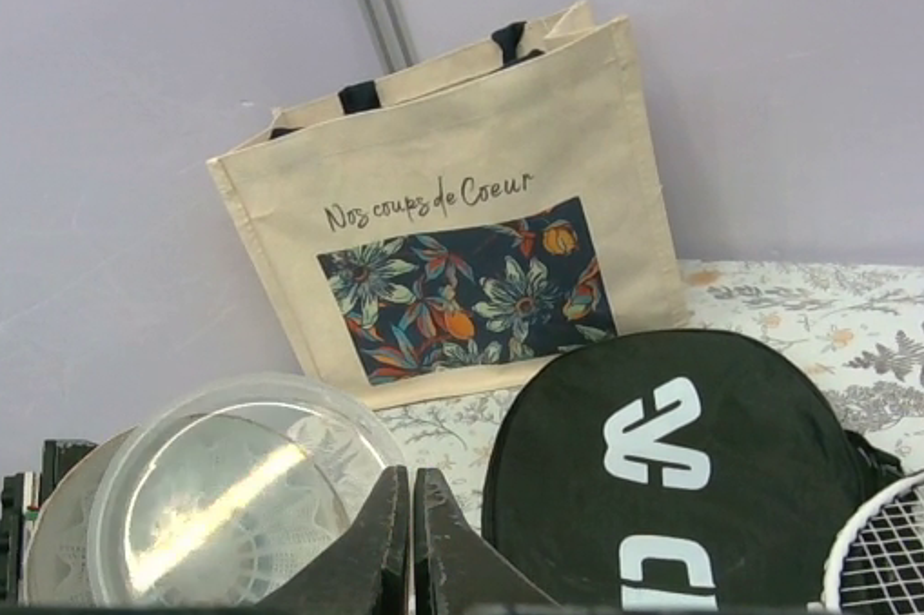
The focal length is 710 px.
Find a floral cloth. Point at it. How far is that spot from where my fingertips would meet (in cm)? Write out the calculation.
Where the fingertips would meet: at (407, 490), depth ≈ 14.9 cm
Floral cloth: at (507, 291), depth ≈ 57.0 cm
Ahead = object depth − fingertip depth = 57.0 − 14.9 = 42.1 cm
Right of the fingertips ≈ 7.5 cm
Down from the fingertips ≈ -10.5 cm
Straight-line distance = √(ahead² + right² + down²) = √(42.1² + 7.5² + (-10.5)²) = 44.0 cm
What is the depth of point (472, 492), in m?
0.527
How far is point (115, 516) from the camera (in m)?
0.145
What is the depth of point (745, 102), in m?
0.577
